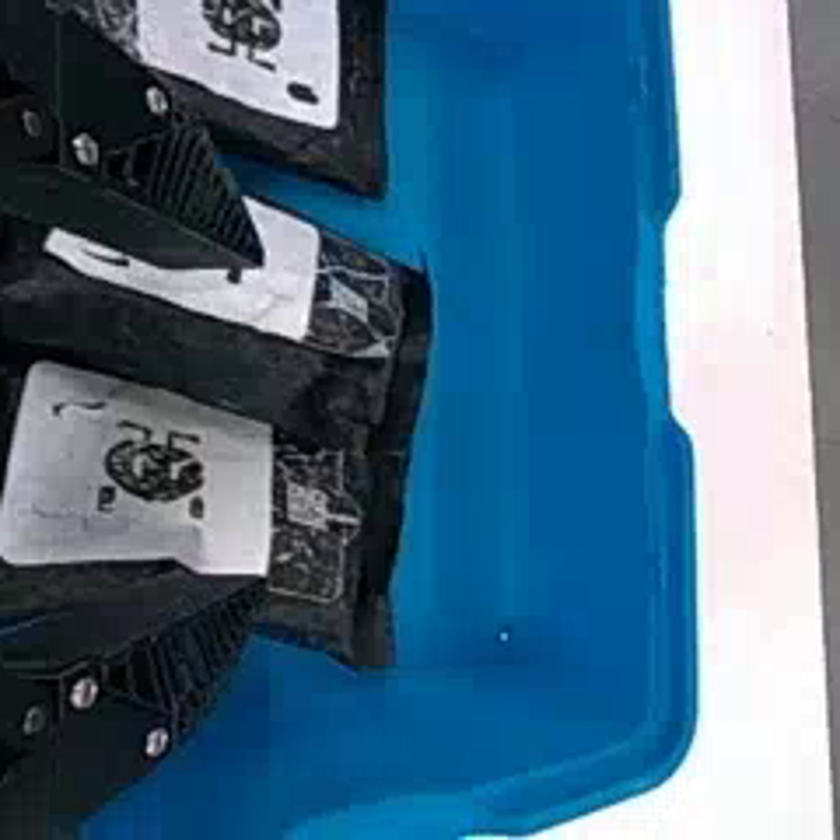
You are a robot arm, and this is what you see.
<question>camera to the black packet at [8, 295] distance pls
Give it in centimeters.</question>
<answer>17.9 centimeters</answer>
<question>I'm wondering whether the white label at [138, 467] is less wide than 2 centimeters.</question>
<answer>no</answer>
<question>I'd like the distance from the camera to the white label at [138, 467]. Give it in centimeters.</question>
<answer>19.8 centimeters</answer>
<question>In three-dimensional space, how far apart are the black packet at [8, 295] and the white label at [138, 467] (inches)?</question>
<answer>2.0 inches</answer>
